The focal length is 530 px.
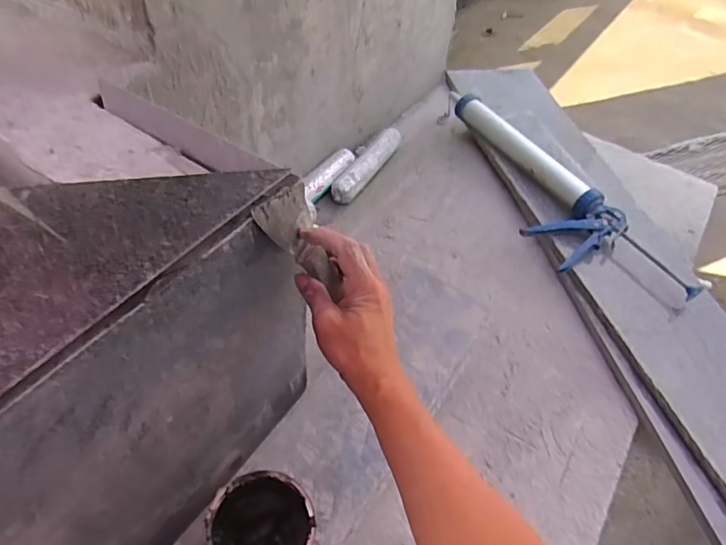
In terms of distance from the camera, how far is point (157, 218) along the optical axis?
44.1 centimetres

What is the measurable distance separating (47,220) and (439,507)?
38.5 centimetres

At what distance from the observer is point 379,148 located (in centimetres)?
119.6

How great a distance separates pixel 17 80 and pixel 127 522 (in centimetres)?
51.8

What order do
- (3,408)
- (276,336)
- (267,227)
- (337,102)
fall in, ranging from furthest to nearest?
1. (337,102)
2. (276,336)
3. (267,227)
4. (3,408)

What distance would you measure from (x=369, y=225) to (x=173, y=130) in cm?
56.0

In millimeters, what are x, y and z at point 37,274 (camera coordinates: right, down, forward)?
(-242, 2, 392)

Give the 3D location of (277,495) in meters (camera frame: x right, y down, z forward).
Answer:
(-0.093, 0.242, 0.570)

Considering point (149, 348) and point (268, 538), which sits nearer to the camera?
point (149, 348)

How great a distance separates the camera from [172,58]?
27.18 inches

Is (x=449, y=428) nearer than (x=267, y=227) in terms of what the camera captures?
No

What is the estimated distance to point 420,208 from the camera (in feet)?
3.706

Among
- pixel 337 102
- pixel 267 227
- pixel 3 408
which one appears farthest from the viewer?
pixel 337 102

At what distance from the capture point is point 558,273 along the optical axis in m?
1.010

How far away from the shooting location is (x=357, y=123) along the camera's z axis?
47.73 inches

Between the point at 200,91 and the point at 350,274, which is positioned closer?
the point at 350,274

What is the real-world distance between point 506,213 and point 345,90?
16.87 inches

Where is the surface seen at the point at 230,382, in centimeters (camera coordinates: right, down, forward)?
(-14.4, 11.9, 57.1)

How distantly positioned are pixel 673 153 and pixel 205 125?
2.149m

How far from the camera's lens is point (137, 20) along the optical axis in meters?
0.643

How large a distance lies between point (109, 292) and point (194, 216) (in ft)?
0.318

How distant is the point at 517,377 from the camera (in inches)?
33.91

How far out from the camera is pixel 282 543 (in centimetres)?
53.3
